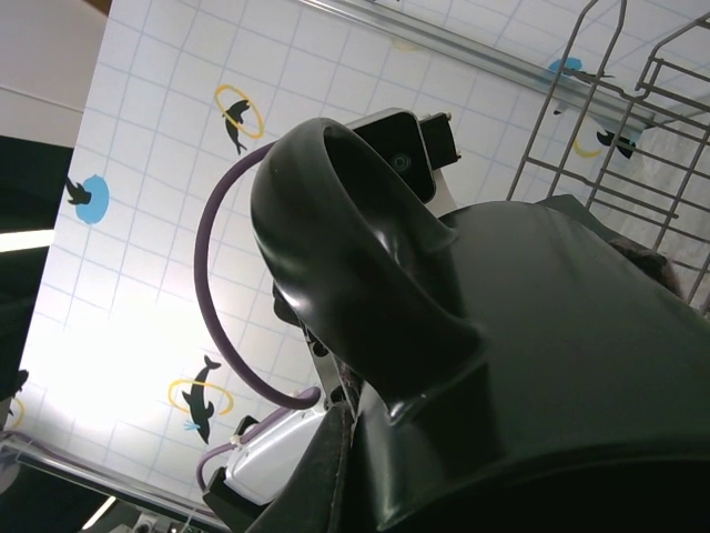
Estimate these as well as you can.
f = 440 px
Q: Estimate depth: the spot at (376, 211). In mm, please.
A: 109
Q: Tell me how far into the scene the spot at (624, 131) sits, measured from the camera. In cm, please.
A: 75.9
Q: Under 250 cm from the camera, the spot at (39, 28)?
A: Yes.
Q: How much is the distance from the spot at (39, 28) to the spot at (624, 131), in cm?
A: 225.9
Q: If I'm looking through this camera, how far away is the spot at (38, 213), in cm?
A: 280.3
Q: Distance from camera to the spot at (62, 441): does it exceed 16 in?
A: Yes.
